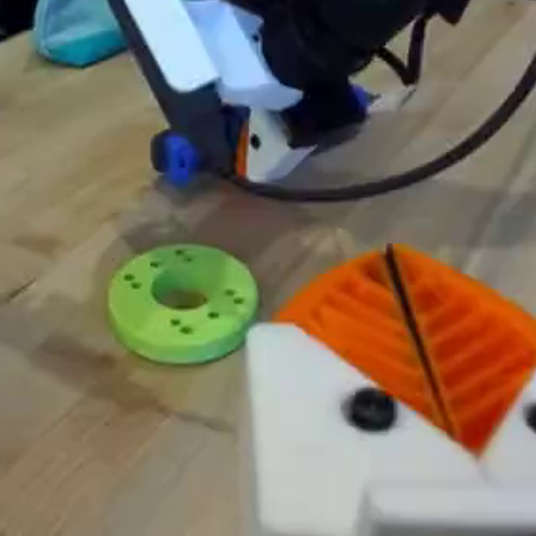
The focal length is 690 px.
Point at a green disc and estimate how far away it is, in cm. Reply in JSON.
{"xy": [183, 289], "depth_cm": 42.6}
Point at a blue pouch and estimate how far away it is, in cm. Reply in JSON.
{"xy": [76, 33], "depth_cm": 68.9}
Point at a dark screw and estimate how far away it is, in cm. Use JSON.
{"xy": [367, 405], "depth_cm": 11.4}
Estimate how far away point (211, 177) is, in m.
0.538
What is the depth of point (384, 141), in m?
0.584
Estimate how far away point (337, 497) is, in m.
0.098
